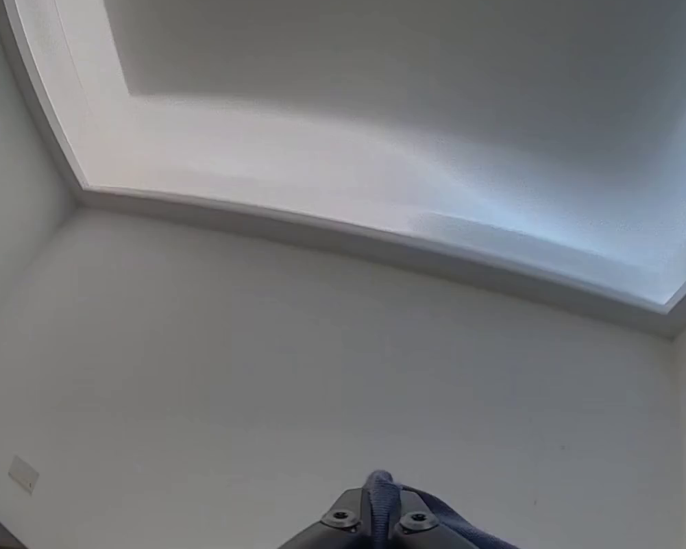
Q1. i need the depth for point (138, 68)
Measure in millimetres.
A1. Roughly 1557 mm.

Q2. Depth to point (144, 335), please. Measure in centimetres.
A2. The camera is 146.1 cm from point (144, 335).

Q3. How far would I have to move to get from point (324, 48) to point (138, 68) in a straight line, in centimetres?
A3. Best guess: 95.2 cm.

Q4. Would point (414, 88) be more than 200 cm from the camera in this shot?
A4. No.

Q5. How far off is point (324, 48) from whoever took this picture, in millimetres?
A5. Around 1279 mm.

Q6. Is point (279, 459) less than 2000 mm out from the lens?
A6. Yes.

